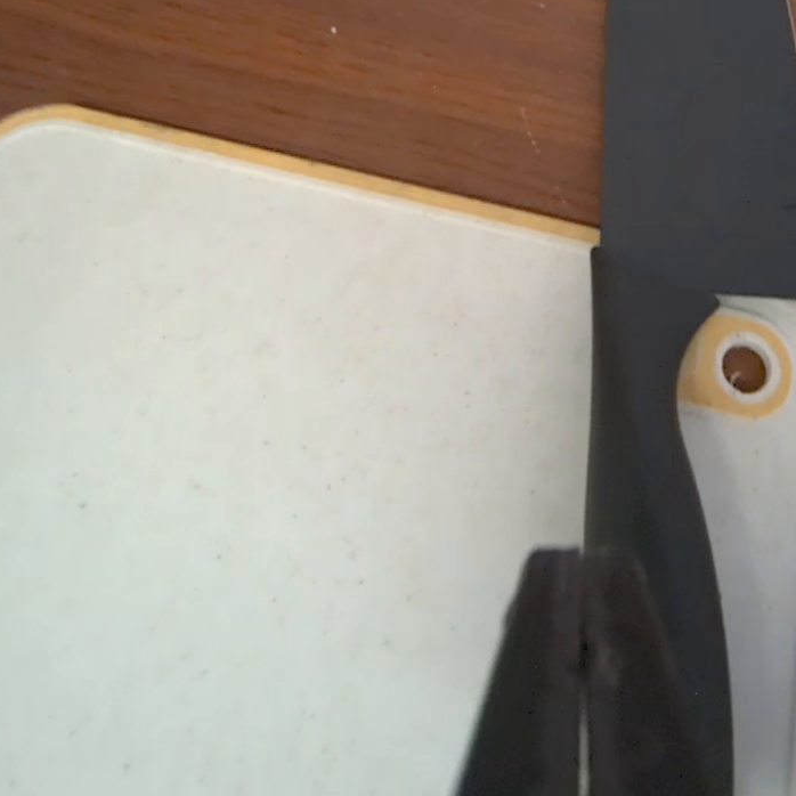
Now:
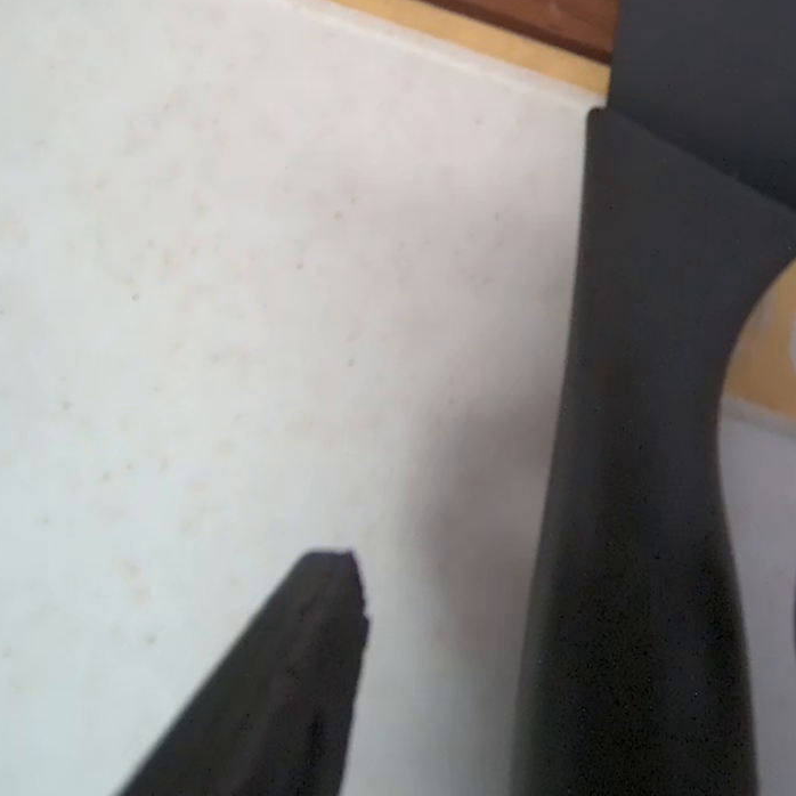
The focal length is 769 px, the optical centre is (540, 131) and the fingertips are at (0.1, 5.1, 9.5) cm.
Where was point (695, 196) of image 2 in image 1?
[650, 286]
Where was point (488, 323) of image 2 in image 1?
[545, 375]
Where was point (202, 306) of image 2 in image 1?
[379, 382]
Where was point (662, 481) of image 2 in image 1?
[651, 452]
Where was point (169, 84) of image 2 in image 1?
[354, 261]
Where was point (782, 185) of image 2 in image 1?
[697, 278]
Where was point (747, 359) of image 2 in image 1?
[689, 379]
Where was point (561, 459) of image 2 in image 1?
[595, 448]
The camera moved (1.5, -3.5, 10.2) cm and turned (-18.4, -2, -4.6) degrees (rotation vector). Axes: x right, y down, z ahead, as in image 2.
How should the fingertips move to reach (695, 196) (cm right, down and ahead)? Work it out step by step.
In image 1: (650, 286)
Lens distortion: small, but non-square pixels can throw off triangulation
Estimated depth ≈ 11.5 cm
Right of the camera = (x − centre x) × depth / focal length = (695 − 540) × 11.5 / 769 = 2.3 cm
Down from the camera = (y − centre y) × depth / focal length = (196 − 131) × 11.5 / 769 = 1.0 cm
Offset = (right, down, depth) − fingertips = (2.3, 1.0, 11.5) − (0.1, 5.1, 9.5) = (2.2, -4.1, 2.0) cm
Between the fingers? no
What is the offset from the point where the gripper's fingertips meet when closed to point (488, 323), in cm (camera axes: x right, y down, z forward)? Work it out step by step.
In image 1: (545, 375)
Lens distortion: small
With the camera's turn undone = (545, 375) rotated by (18.4, 2, 4.6) degrees = (562, 121)
Parallax in y = 121 − 323 = -202 px
Pixels from centre = 121 − 131 = -10 px
Depth = (focal length × move down − pixels from centre × move ahead) / parallax = (769 × (-3.5) − (-10) × 10.2) / (-202) = (-2691.5 − (-102)) / (-202) = -2589.5 / (-202) = 12.8 cm
Right of the camera ≈ -0.9 cm
Down from the camera ≈ 3.0 cm
Offset = (right, down, depth) − fingertips = (-0.9, 3.0, 12.8) − (0.1, 5.1, 9.5) = (-1.0, -2.1, 3.3) cm
Between the fingers? no
